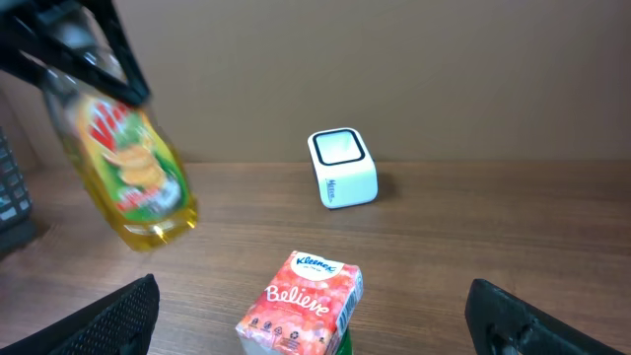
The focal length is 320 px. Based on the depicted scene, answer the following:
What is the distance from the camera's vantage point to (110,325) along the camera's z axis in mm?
73

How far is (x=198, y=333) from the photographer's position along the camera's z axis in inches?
12.27

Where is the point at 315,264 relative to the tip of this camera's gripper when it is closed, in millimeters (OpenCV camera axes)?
(2, 25, 124)

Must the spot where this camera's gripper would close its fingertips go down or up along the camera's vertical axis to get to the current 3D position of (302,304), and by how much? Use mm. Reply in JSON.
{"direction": "down", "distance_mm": 41}

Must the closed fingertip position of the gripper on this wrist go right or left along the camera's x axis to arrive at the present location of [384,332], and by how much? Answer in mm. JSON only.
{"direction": "right", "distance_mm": 65}

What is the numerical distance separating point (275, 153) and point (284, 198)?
17.5cm

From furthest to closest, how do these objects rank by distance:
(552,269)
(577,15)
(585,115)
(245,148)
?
(245,148), (585,115), (577,15), (552,269)

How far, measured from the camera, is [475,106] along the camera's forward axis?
0.54 metres

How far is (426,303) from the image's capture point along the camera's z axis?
0.31m

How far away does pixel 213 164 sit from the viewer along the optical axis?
73.1cm

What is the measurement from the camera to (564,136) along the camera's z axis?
0.52m

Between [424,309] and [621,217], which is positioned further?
[621,217]

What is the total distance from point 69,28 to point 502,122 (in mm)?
584

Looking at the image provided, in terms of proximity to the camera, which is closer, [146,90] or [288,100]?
[146,90]

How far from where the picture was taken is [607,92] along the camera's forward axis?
0.48 meters

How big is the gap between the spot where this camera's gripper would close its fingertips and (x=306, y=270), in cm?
12.3

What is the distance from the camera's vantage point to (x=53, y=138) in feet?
2.79

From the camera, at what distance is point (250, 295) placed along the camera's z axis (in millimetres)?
351

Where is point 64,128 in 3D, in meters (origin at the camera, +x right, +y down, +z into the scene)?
(-0.146, -0.028, 0.187)

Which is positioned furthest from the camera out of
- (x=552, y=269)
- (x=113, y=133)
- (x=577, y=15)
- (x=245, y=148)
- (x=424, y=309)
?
(x=245, y=148)

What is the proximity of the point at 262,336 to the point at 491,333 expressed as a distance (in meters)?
0.13

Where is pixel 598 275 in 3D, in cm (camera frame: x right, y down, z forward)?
(28.5, 9.8, 31.5)

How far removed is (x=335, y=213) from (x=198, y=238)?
0.20 m

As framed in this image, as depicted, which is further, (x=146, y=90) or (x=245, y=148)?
(x=245, y=148)

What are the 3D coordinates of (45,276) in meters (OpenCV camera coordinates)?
(-0.357, 0.134, 0.424)

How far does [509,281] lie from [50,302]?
51.9cm

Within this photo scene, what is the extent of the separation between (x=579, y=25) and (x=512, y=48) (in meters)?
0.08
